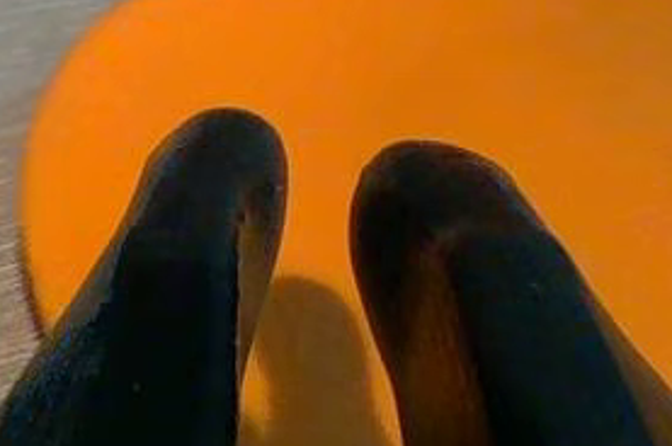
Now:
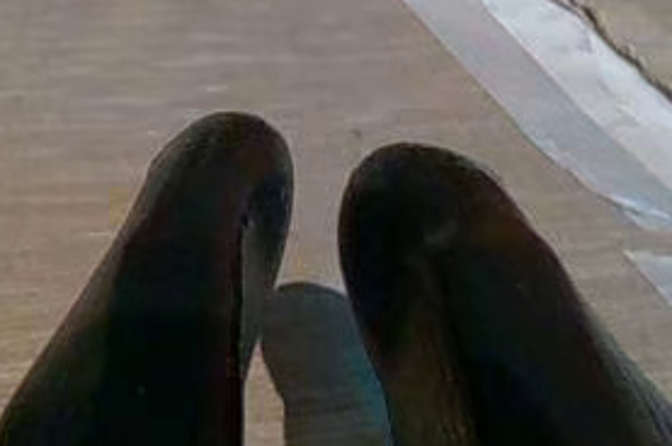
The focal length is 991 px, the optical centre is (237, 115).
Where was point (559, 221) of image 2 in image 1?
hidden
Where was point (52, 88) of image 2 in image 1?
out of view
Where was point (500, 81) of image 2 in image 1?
hidden
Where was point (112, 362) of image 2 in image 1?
on the gripper
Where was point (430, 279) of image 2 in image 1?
on the gripper
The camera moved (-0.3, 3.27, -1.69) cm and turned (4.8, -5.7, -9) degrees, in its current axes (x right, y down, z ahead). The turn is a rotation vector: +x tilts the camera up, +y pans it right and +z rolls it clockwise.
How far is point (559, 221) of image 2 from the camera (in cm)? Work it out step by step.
In image 1: hidden, so can't triangulate
Depth by eye ≈ 15.7 cm
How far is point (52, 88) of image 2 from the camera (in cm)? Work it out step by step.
In image 1: out of view, so can't triangulate
Depth by eye ≈ 17.6 cm
